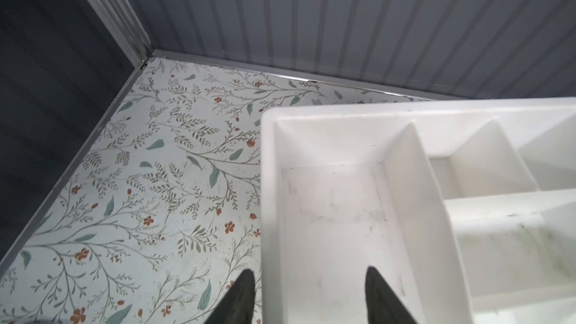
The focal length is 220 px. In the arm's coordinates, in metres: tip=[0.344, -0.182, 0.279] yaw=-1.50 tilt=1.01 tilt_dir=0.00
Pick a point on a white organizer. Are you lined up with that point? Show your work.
White organizer: at (430, 205)
Where the gripper would land if it went straight down: (289, 289)
Offset right in the image ≈ 0.076 m
Offset up in the image ≈ 0.037 m
Image right, in the arm's axes = (cos(yaw), sin(yaw)) = (cos(-1.50), sin(-1.50)) = (0.071, -0.997)
Image up, in the arm's axes = (-sin(yaw), cos(yaw)) = (0.997, 0.071)
Move = offset right × image right + offset up × image up = 0.076 × (0.071, -0.997) + 0.037 × (0.997, 0.071) = (0.042, -0.073) m
Target = tip + move = (0.344, -0.182) + (0.042, -0.073) = (0.386, -0.255) m
Distance to move = √(0.042² + (-0.073)²) = 0.084 m
Lined up (within 0.02 m)? 0.084 ≥ 0.02, so no
